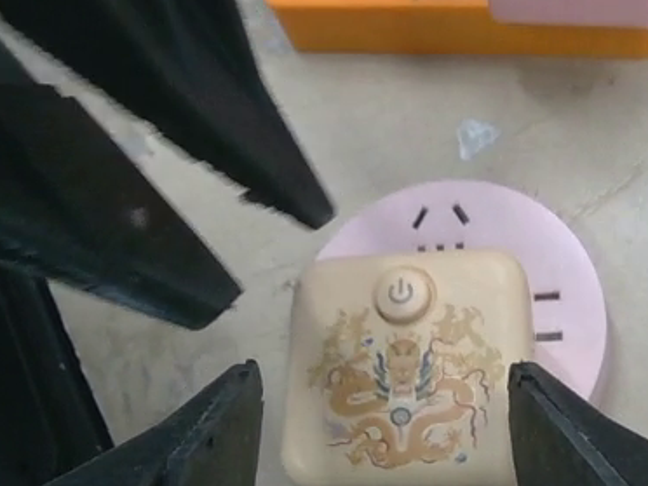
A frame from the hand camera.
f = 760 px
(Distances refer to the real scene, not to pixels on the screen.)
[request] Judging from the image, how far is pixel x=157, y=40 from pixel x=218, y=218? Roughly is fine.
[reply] 208 millimeters
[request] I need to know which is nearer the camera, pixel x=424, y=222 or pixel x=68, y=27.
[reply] pixel x=68, y=27
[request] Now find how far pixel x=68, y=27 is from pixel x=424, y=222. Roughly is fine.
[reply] 162 millimeters
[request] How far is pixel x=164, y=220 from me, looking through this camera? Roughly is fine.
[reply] 150 millimeters
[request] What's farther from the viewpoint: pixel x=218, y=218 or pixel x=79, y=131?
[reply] pixel x=218, y=218
